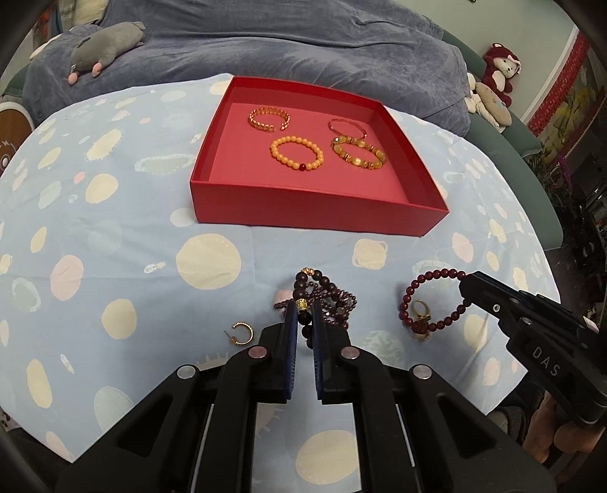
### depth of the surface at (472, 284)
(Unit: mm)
The surface at (472, 284) sits about 134 mm away.

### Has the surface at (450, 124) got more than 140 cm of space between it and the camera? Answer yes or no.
No.

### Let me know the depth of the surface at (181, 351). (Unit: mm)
137 mm or so.

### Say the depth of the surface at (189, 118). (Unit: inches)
I'd say 10 in.

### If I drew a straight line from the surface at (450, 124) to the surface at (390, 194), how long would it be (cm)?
Looks like 106 cm.

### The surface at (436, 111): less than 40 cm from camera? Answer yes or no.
No.

